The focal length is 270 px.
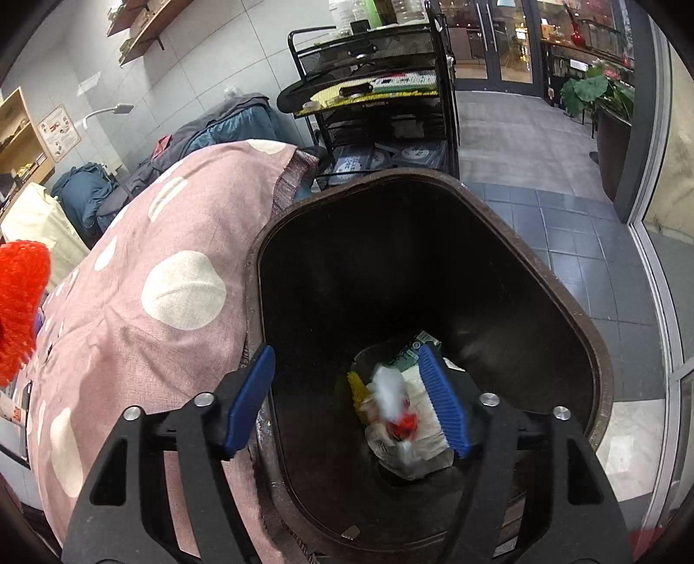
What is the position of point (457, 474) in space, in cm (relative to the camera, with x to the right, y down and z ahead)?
(15.7, 27.8, 28.6)

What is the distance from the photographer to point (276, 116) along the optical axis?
3.548ft

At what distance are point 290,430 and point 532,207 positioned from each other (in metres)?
1.380

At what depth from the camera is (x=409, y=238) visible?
0.994 ft

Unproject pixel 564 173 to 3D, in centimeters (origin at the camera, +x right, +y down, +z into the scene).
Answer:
(150.0, -74.8, 128.6)

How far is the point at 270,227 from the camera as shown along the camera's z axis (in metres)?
0.247

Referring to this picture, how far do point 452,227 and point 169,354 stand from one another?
0.258 meters

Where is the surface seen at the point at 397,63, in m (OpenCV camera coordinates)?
(0.115, -0.506, 0.459)

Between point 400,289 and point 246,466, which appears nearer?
point 246,466

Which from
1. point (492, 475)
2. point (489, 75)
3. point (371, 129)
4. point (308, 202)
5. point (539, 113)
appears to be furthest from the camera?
point (489, 75)

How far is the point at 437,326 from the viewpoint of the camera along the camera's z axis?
1.341ft

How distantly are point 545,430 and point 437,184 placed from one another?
0.229m

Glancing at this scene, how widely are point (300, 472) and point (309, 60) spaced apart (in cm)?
75.7

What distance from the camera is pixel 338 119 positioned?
640 millimetres

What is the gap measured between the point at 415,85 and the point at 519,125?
2.403 meters

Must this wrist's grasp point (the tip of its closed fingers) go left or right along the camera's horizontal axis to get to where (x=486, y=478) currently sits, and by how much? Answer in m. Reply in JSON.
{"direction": "right", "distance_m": 0.032}

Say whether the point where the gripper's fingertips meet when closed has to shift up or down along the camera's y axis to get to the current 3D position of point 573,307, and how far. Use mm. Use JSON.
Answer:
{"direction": "up", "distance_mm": 20}

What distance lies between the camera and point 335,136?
68.9cm

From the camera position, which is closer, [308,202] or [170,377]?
[170,377]

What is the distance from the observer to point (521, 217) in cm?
103.1

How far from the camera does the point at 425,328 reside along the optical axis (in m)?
0.425

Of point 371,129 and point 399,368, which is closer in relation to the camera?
point 399,368

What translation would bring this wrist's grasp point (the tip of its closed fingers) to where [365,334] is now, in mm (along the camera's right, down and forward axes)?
(28, 54, 318)

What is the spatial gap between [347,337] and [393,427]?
0.610ft

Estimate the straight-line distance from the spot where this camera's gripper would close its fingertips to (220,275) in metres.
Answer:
0.130

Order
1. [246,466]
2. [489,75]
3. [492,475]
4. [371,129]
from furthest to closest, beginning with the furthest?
[489,75]
[371,129]
[246,466]
[492,475]

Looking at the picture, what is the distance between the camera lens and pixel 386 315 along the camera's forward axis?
0.415 metres
